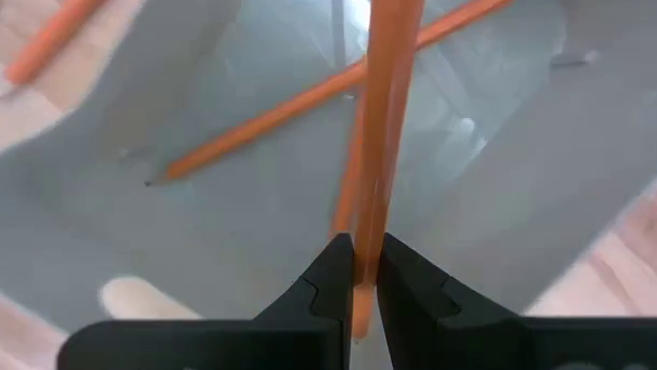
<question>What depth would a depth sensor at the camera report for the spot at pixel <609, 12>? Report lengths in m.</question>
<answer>0.121m, roughly.</answer>
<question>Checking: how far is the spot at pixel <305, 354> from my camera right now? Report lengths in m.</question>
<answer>The camera is 0.037m from the spot at pixel <305, 354>.</answer>
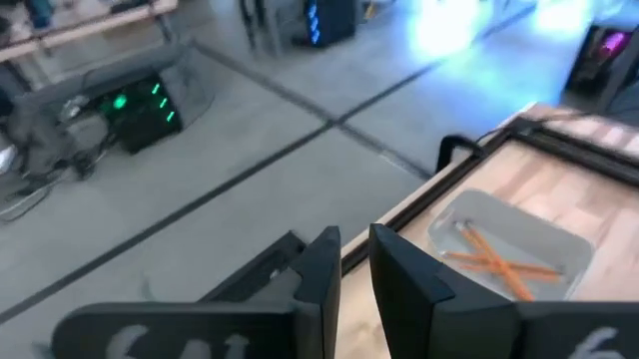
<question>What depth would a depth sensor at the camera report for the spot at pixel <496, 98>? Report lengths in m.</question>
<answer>2.341m, roughly.</answer>
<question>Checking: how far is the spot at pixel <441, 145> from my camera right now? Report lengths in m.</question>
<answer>The camera is 0.740m from the spot at pixel <441, 145>.</answer>
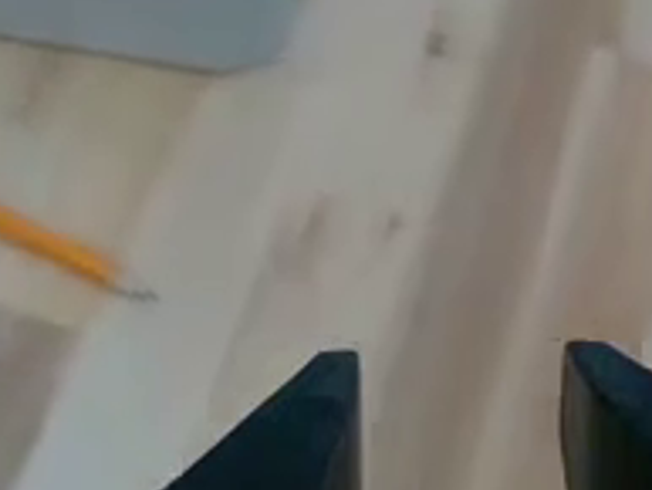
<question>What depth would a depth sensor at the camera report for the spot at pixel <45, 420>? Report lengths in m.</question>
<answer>0.339m, roughly.</answer>
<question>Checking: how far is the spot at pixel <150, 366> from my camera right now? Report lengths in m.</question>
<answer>The camera is 0.349m from the spot at pixel <150, 366>.</answer>
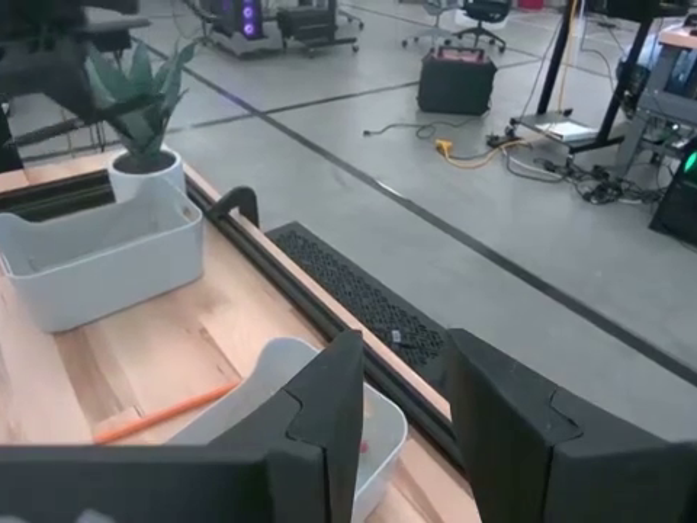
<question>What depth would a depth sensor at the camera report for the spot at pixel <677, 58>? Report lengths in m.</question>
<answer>2.352m, roughly.</answer>
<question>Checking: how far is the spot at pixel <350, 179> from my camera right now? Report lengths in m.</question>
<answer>The camera is 2.676m from the spot at pixel <350, 179>.</answer>
